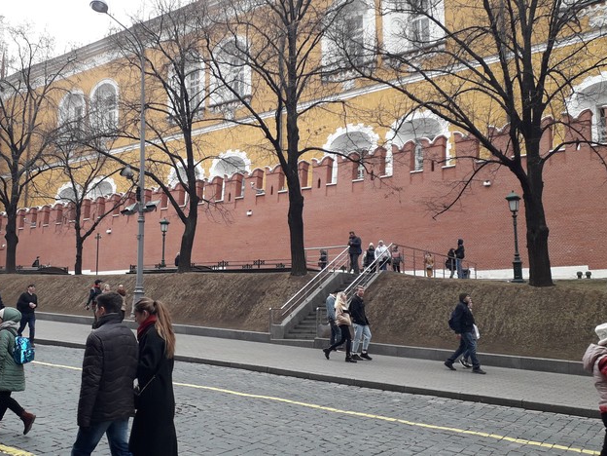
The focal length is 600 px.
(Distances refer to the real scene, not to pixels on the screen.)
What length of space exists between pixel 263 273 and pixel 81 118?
11.3 metres

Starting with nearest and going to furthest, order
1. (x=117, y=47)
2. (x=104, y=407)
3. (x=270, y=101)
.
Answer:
(x=104, y=407), (x=117, y=47), (x=270, y=101)

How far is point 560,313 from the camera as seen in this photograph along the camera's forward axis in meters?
15.0

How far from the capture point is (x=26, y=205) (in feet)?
151

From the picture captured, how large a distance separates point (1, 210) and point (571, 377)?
153 ft

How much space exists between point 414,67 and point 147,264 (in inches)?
923

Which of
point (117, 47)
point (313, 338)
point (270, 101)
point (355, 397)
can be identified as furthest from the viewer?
point (270, 101)

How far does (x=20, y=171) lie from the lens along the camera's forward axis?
97.3 feet

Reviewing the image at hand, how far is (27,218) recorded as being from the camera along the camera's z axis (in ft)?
137

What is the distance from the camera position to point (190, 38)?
78.9ft

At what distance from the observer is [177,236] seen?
111ft

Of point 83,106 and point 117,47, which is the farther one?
point 83,106

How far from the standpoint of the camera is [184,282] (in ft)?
77.5

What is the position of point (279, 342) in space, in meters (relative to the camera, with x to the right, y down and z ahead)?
(-0.69, 3.30, 17.28)

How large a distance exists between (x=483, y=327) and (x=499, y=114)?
13.6 m

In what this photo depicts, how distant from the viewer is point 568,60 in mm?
17674

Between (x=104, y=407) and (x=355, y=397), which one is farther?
(x=355, y=397)

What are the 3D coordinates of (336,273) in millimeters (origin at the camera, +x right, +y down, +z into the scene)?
(1134, 1574, 20822)

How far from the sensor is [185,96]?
24.1m

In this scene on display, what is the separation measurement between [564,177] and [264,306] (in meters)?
11.9

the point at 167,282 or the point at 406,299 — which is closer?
the point at 406,299

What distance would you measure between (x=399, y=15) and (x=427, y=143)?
929 cm

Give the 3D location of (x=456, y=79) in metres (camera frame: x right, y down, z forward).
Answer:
(6.84, -6.63, 26.78)
